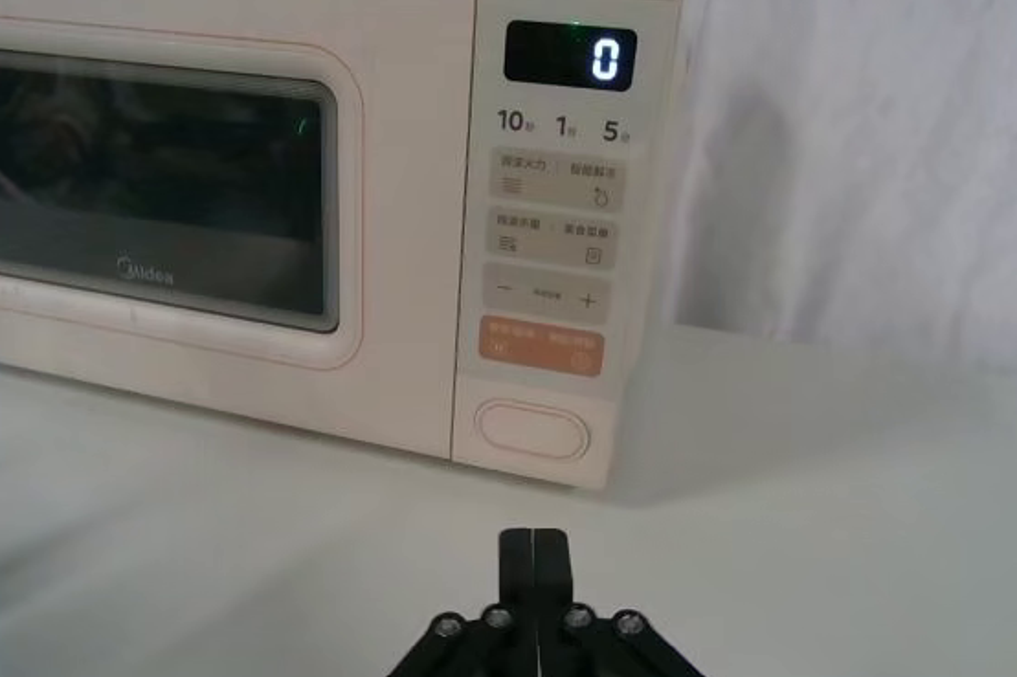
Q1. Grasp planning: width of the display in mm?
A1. Somewhere near 23 millimeters.

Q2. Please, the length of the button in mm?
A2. I make the button about 56 millimeters.

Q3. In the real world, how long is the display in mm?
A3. around 51 millimeters

